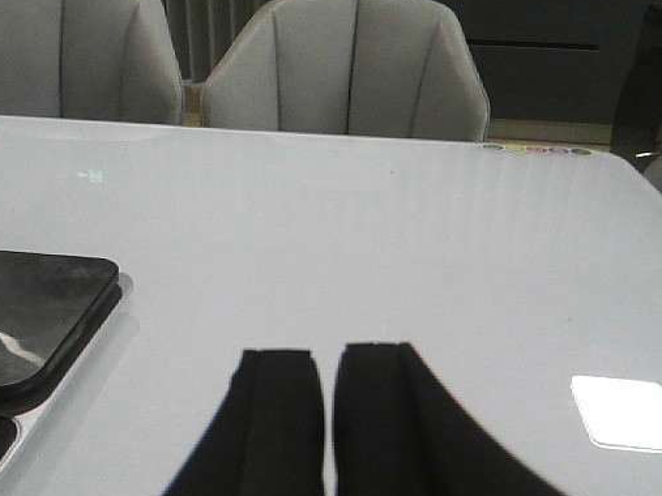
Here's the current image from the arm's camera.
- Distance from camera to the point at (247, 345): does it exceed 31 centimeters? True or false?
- True
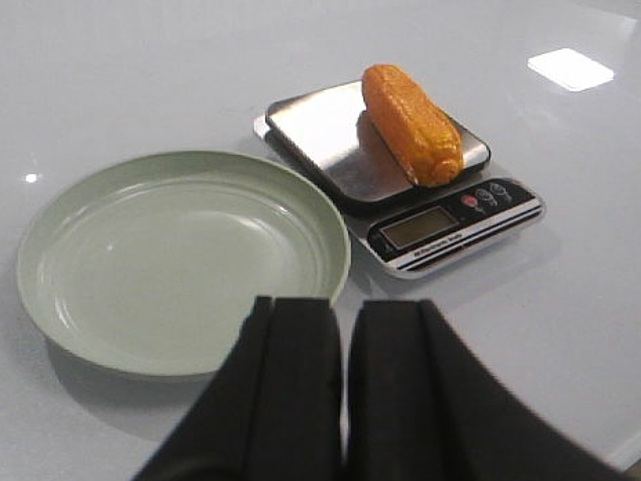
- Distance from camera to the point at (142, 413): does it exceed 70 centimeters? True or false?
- False
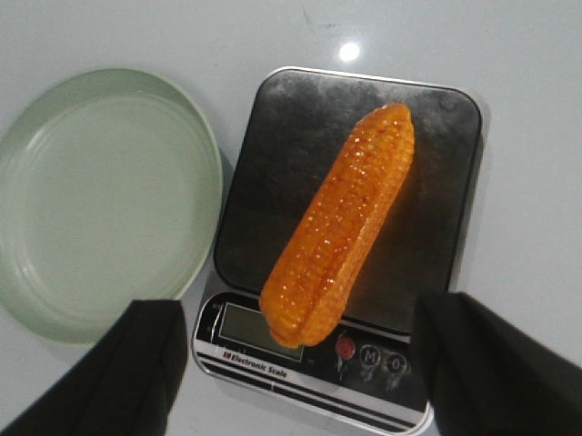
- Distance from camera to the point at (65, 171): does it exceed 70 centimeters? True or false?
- False
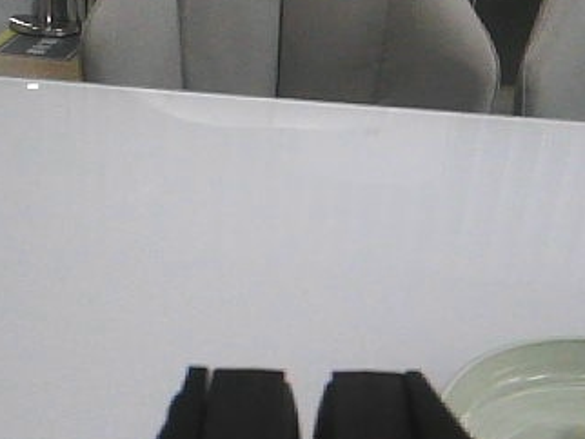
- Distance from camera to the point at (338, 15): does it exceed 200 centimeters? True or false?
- False
